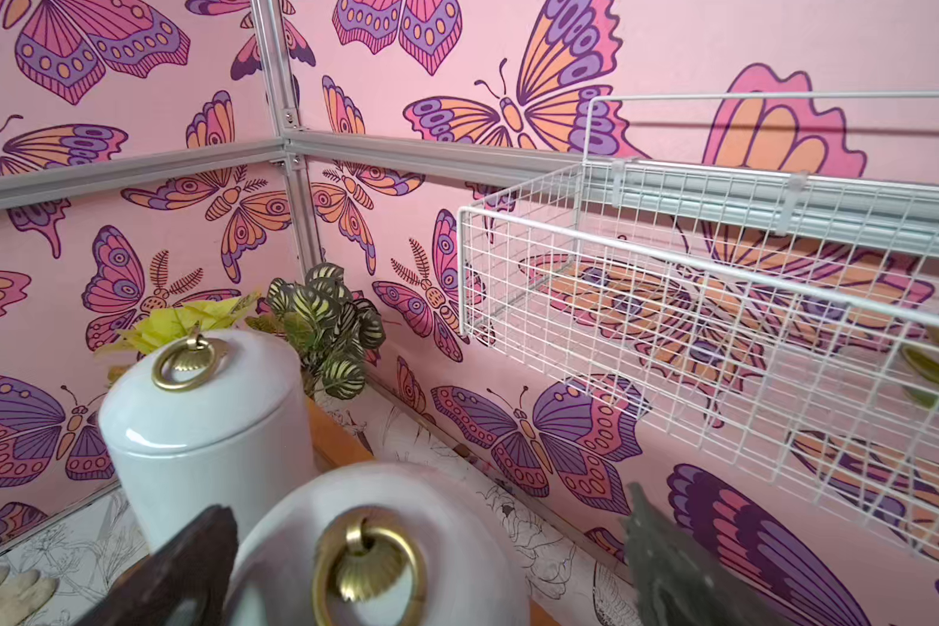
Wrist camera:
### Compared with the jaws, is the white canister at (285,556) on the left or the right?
Looks like left.

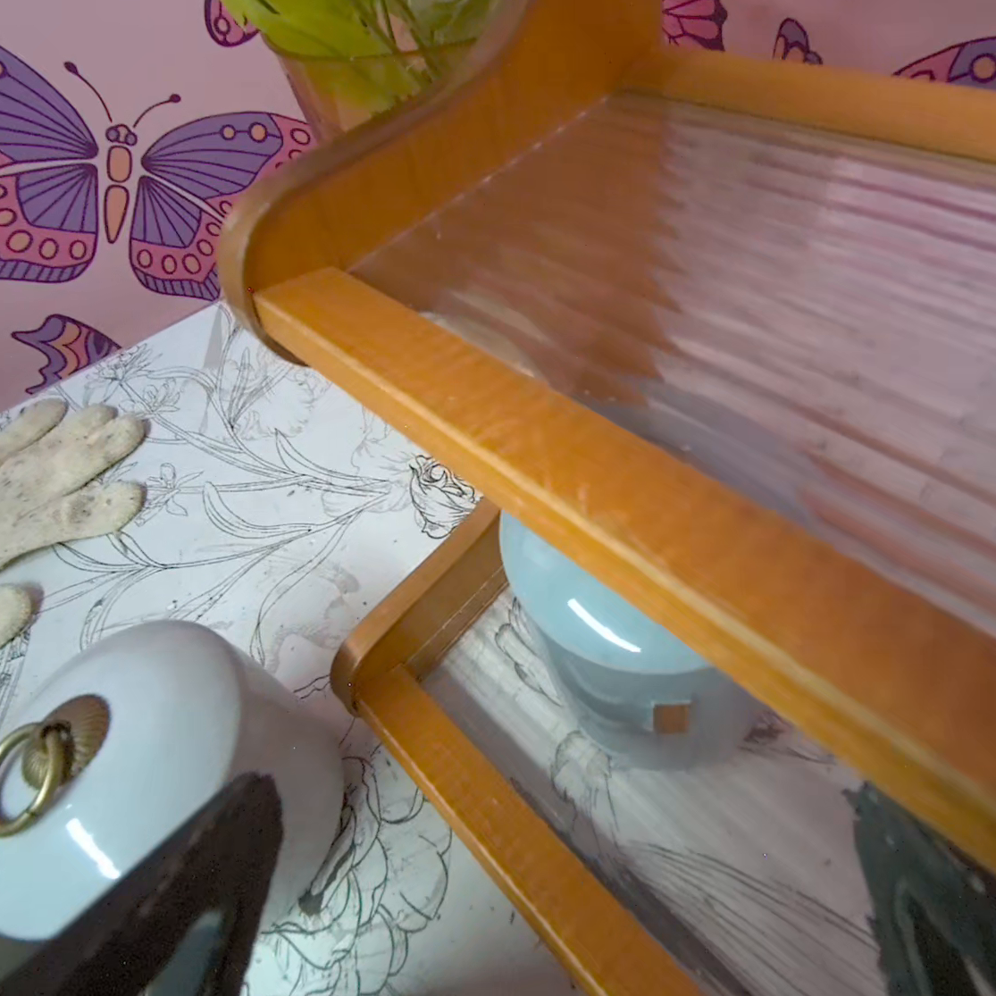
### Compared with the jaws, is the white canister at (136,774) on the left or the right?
Looks like left.

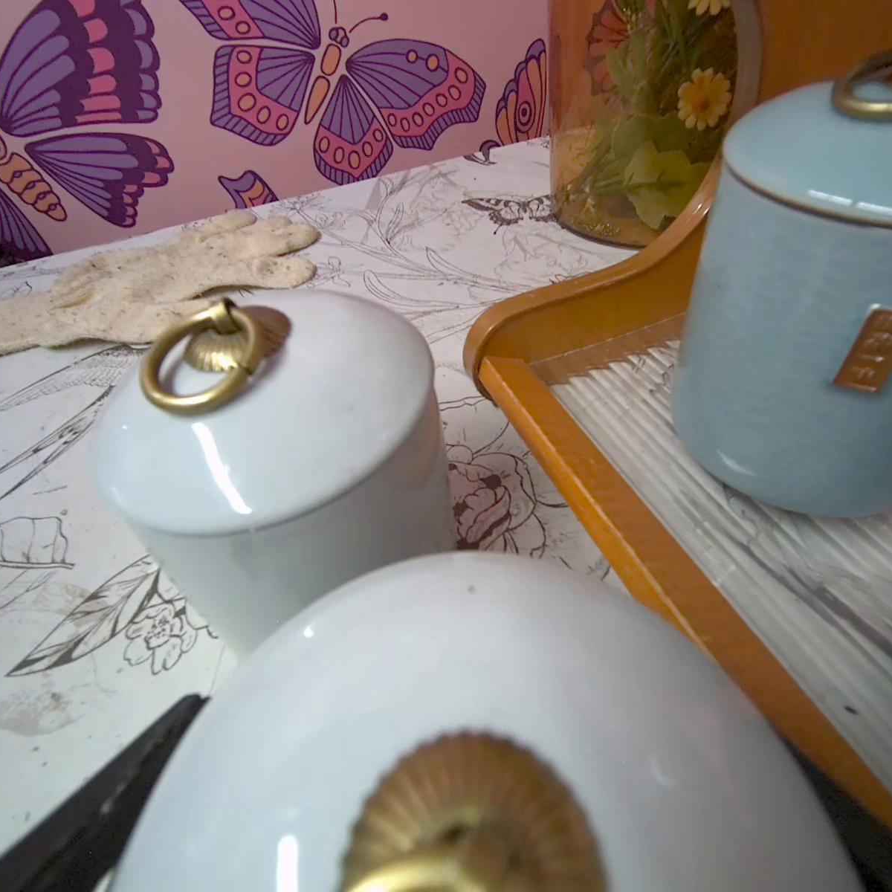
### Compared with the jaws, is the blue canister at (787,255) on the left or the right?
Looks like right.

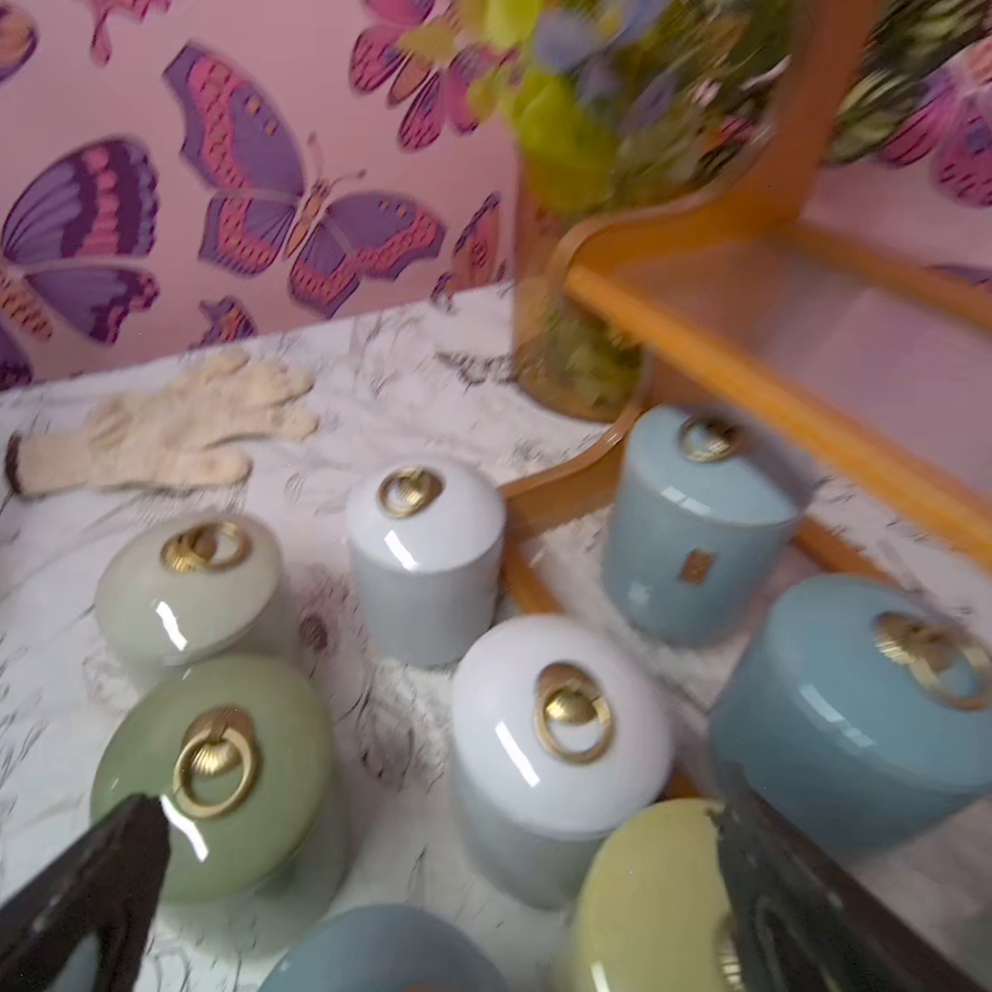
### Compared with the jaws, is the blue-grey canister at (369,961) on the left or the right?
Looks like left.

